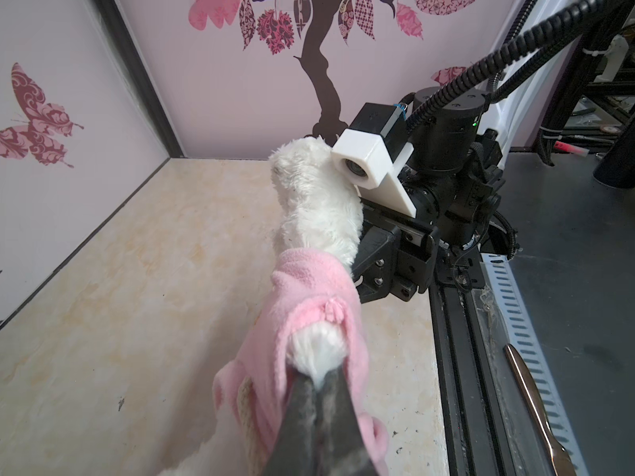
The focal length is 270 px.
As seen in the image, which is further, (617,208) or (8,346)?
(617,208)

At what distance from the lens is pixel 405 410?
33.0 centimetres

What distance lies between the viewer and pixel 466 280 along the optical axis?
0.422 metres

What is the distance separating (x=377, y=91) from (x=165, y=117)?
62.1 cm

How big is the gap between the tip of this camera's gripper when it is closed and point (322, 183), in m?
0.122

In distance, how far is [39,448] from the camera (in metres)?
0.337

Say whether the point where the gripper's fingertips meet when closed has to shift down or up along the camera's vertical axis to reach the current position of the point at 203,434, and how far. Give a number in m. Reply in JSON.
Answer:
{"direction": "down", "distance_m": 0.175}

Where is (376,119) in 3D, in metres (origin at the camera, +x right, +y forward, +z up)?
(0.038, 0.170, 0.072)

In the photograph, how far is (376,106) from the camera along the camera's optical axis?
0.572 ft

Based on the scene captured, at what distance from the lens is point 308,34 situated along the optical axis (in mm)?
577

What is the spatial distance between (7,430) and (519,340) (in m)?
0.683

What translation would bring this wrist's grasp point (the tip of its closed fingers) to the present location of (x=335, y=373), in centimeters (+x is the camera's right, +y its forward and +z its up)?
(0.7, -1.2, 0.8)

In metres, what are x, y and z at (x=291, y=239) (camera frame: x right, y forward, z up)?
(-0.017, 0.172, -0.001)

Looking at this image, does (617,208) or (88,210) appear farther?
(88,210)

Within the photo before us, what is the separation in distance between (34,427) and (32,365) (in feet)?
0.322

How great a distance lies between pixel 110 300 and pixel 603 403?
71.5 centimetres

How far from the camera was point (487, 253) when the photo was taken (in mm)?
465

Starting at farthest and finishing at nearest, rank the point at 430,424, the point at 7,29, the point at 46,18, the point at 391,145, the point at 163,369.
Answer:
the point at 46,18
the point at 7,29
the point at 163,369
the point at 430,424
the point at 391,145

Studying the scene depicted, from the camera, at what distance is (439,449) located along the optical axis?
0.304 meters

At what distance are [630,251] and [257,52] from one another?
31.87 inches

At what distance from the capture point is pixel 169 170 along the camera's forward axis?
75.3cm

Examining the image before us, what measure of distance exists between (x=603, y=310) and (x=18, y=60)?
1059 millimetres

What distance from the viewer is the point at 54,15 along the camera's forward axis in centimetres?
52.9

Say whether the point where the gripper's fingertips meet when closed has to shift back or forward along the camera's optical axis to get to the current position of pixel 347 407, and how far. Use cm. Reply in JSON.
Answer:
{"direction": "back", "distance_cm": 2.4}

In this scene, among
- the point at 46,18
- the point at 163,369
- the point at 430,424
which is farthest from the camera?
the point at 46,18

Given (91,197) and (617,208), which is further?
(91,197)

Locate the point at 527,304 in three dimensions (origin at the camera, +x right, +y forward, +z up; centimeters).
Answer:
(30.8, 39.8, -9.0)
